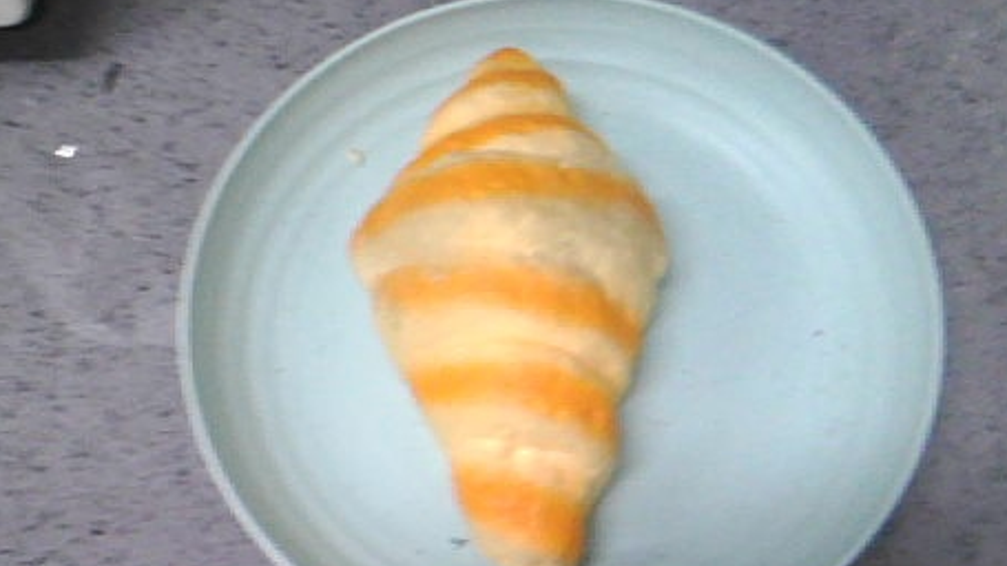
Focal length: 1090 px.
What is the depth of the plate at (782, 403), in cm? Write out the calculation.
Physical span ≈ 19.6 cm
Opposite edges: (184, 388), (934, 274)
Span in the image = √((934 - 184)² + (388 - 274)²) = 759 px
Depth = focal length × physical span / span in the image = 1090 × 19.6 / 759 = 28.1 cm
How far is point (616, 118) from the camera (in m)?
0.328
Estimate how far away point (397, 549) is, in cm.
28.7
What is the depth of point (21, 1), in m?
0.316
